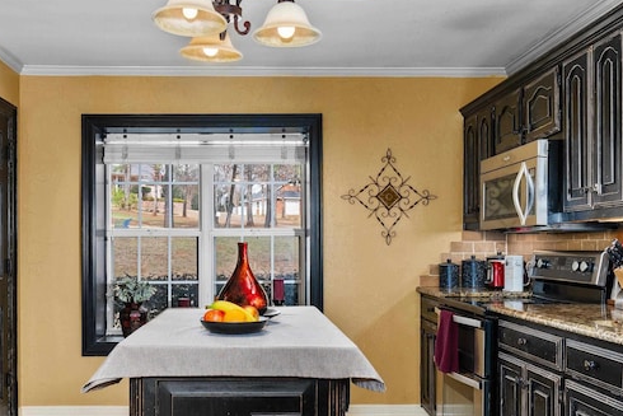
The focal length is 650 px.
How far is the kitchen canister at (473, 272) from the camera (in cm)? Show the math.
Opposite edges: (473, 255), (473, 289)
Physical size ~ 23.4 cm
Size in pixels = 289 - 255 = 34 px
Distance = focal length * physical size / size in pixels = 650 * 23.4 / 34 = 447.4 cm
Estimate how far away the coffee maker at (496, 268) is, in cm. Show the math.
Opposite edges: (498, 252), (497, 290)
Physical size ~ 25.3 cm
Size in pixels = sqrt((498 - 497)**2 + (290 - 252)**2) = 38 px
Distance = focal length * physical size / size in pixels = 650 * 25.3 / 38 = 432.8 cm
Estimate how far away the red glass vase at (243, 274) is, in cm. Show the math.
Opposite edges: (247, 242), (227, 301)
Physical size ~ 25.4 cm
Size in pixels = sqrt((247 - 227)**2 + (301 - 242)**2) = 62 px
Distance = focal length * physical size / size in pixels = 650 * 25.4 / 62 = 266.3 cm
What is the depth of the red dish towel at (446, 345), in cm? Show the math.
Opposite edges: (446, 309), (446, 373)
Physical size ~ 36.8 cm
Size in pixels = 373 - 309 = 64 px
Distance = focal length * physical size / size in pixels = 650 * 36.8 / 64 = 373.7 cm
